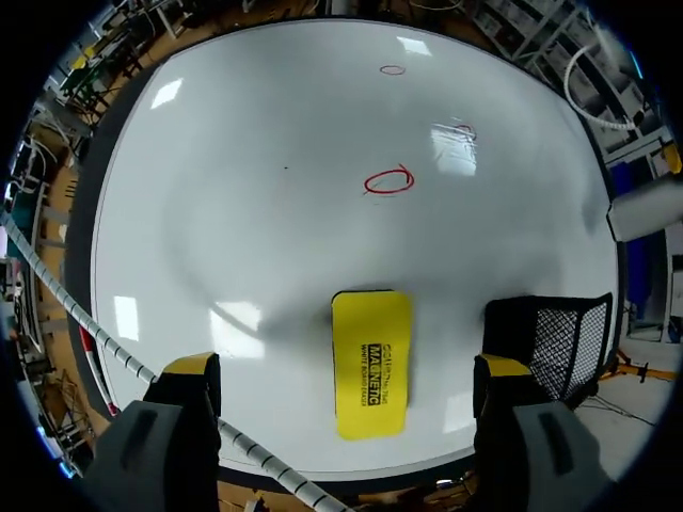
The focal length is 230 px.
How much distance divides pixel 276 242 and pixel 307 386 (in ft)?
0.37

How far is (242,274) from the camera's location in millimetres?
156

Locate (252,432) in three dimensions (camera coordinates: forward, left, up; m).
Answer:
(0.144, 0.085, -0.153)

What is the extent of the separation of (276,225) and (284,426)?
0.17m

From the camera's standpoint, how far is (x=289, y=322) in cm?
15.6

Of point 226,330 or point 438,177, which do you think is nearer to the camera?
point 226,330

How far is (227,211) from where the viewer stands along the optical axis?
0.16m

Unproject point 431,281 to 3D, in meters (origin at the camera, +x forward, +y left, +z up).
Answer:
(0.164, -0.065, -0.015)

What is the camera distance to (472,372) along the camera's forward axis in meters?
0.16

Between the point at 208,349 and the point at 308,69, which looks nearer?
the point at 208,349

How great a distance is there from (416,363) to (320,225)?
13.0 centimetres

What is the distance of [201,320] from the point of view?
0.494 ft

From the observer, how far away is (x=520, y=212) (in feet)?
0.58

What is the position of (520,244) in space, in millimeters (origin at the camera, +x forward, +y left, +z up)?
(173, -170, 16)

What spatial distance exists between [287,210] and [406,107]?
0.15 m

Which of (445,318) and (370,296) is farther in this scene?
(445,318)

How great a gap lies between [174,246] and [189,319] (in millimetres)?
64

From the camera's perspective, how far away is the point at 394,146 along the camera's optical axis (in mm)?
172

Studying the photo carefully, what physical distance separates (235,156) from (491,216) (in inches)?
9.24

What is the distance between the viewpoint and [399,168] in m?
0.17

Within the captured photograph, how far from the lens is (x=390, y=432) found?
12.6cm
